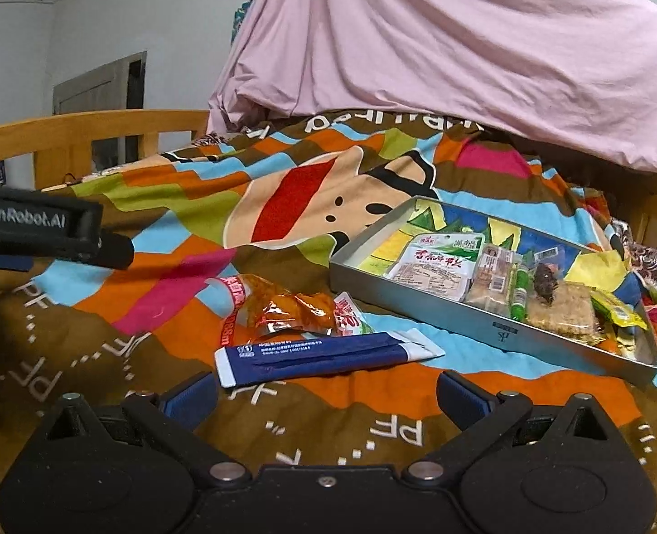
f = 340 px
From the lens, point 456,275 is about 0.358m away.
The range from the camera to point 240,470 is 0.053m.
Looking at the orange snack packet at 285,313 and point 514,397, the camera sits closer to point 514,397.
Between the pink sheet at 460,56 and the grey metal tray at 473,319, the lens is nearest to the grey metal tray.
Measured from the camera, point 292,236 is 0.428m away.
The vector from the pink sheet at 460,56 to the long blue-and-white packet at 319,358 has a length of 0.756m.
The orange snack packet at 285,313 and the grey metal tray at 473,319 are 0.162m apart.
